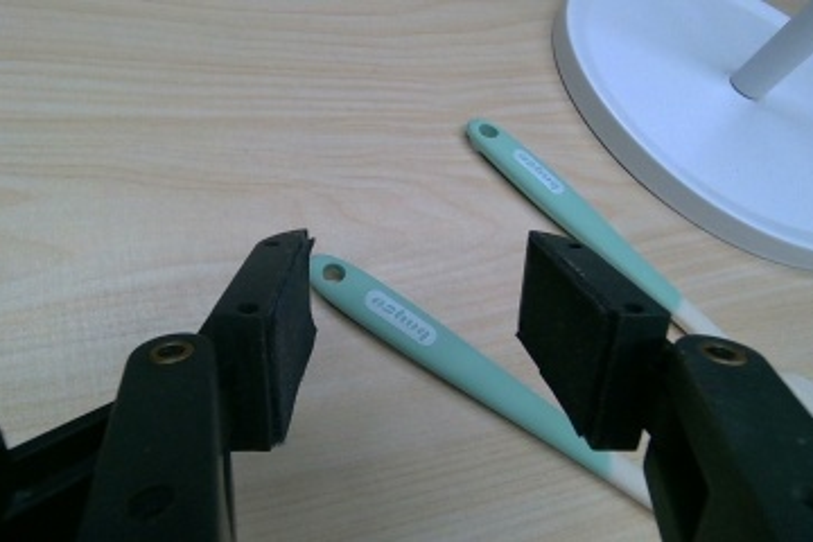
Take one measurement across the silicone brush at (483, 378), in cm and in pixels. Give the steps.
Physical span: about 1.2 cm
Edge pixels: (472, 396), (494, 362)
Span in pixels = sqrt((494 - 472)^2 + (396 - 362)^2) = 40 px
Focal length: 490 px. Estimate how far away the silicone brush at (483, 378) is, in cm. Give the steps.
Depth = focal length * physical span / span in pixels = 490 * 1.2 / 40 = 14.7 cm
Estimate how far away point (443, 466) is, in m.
0.138
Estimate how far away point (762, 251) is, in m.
0.209
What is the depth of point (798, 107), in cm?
26.1
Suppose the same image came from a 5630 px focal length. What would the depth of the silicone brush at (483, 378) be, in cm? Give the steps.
Depth = focal length * physical span / span in pixels = 5630 * 1.2 / 40 = 168.9 cm
